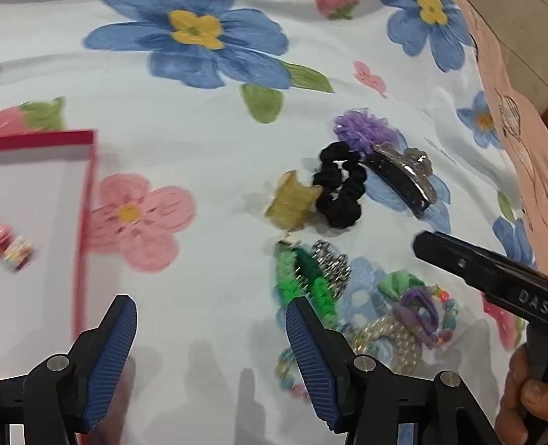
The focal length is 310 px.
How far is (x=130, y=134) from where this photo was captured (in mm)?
229

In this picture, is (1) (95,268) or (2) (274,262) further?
(2) (274,262)

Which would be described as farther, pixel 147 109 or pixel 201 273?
pixel 147 109

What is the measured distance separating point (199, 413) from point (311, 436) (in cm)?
7.0

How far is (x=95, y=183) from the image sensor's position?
0.198m

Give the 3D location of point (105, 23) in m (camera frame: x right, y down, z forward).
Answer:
(-0.192, -0.248, 0.283)

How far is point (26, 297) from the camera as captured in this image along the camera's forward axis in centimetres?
13.7

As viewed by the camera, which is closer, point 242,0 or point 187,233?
point 187,233

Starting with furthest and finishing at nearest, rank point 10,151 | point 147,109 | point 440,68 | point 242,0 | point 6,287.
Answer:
point 440,68
point 242,0
point 147,109
point 10,151
point 6,287

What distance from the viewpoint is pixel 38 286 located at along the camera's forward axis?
0.473ft

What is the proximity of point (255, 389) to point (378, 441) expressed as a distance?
0.410 ft

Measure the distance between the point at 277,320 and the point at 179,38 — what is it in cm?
34.4

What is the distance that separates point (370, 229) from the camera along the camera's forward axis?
275 mm

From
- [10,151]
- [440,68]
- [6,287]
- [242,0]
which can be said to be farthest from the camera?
[440,68]

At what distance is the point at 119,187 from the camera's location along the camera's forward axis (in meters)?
0.203

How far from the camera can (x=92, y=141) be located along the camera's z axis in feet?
0.616

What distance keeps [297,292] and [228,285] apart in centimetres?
4.6

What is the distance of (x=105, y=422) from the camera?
0.119 m

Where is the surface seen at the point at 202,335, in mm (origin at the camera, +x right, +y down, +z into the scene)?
(-40, 66, 171)

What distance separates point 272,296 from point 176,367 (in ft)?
0.257

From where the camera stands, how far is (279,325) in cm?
19.3

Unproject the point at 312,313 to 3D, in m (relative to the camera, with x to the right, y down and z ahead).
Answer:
(0.014, 0.030, 0.102)

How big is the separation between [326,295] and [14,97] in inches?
12.63
